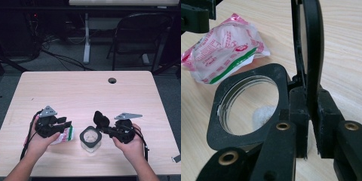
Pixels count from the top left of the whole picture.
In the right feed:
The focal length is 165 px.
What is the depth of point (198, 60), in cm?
27.3
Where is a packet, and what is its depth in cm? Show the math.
Location: (225, 48)
Opposite edges: (192, 76), (256, 30)
Size in the image = sqrt((256 - 192)^2 + (76 - 30)^2) = 79 px
Actual size ≈ 12.7 cm
Depth = focal length * actual size / size in the image = 165 * 12.7 / 79 = 26.5 cm
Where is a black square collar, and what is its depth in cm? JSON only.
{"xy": [219, 127], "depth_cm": 11.9}
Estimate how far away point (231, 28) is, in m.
0.264
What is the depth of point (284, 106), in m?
0.106
